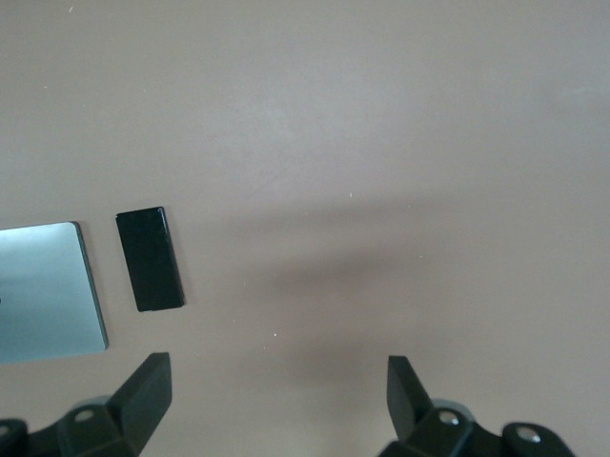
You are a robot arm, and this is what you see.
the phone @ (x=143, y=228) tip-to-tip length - 15.6cm.
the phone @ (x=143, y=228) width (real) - 7.5cm.
